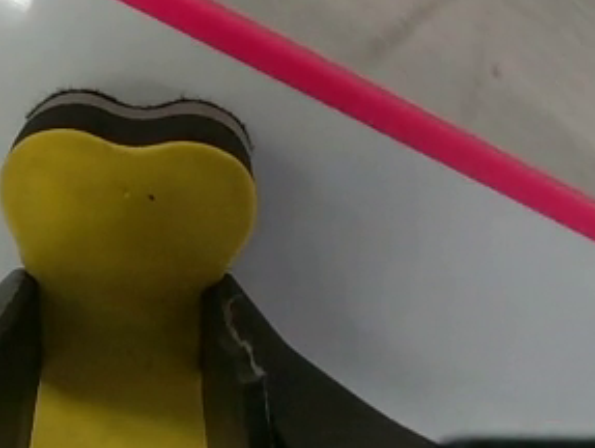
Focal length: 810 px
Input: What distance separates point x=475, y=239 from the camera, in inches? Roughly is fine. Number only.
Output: 6
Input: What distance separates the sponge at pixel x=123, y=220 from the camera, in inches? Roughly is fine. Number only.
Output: 5
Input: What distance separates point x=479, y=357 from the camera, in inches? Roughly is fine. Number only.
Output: 7
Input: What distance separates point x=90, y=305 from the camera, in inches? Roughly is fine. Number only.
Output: 5
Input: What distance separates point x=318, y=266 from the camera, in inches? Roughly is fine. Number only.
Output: 6
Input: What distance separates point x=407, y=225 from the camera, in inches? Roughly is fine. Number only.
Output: 6
